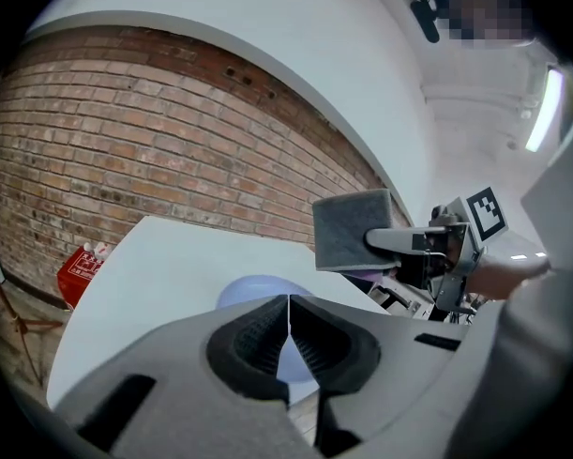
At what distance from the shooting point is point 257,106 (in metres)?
0.465

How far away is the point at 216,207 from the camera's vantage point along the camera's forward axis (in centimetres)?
55.5

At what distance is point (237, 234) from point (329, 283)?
17.70 inches

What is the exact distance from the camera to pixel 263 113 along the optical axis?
1.605ft

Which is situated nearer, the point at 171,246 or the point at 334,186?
the point at 171,246

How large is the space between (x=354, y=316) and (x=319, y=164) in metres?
0.789

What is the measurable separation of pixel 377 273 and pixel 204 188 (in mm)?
601

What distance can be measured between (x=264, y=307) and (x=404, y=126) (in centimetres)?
151.3

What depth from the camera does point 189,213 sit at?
0.508 metres

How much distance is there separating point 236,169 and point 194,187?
18.3 cm

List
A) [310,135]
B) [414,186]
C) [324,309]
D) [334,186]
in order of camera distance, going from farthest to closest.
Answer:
[414,186] > [334,186] > [310,135] > [324,309]

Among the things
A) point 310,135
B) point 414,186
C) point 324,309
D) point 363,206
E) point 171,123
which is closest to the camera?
point 324,309

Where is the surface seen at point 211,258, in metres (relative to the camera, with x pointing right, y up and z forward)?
(-0.223, -0.088, 0.391)

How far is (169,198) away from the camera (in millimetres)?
446

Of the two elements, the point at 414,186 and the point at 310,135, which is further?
the point at 414,186

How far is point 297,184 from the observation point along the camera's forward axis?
0.709 m

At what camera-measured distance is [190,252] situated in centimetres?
37.2

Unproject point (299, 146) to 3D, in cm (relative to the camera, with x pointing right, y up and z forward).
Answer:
(6.4, 40.4, 63.0)

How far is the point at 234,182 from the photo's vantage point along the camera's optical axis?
55.4cm

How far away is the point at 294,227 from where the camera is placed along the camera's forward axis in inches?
31.85

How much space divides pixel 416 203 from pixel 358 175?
152.9 cm

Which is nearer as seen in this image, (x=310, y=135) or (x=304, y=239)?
(x=310, y=135)

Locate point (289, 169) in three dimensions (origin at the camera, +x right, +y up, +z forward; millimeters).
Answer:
(14, 291, 652)
